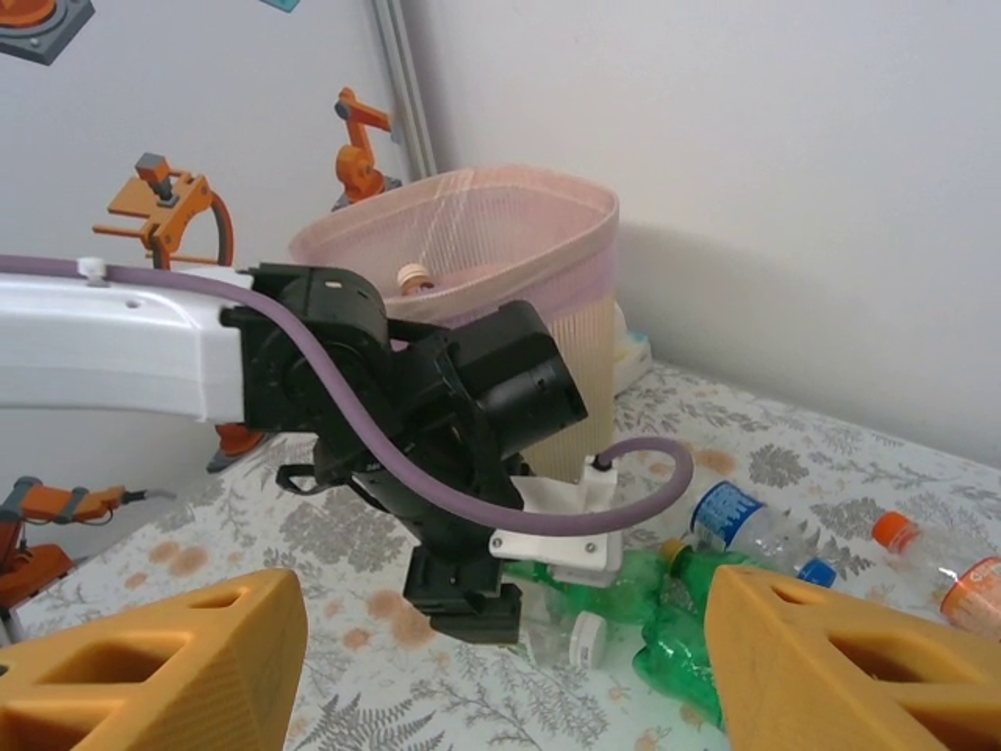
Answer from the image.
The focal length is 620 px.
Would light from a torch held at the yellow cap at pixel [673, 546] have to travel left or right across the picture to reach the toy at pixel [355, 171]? left
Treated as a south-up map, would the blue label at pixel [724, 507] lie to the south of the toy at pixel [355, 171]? no
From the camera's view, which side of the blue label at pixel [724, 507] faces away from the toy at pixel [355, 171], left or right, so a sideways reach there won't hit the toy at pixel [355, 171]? right
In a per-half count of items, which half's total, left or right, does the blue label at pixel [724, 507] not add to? left
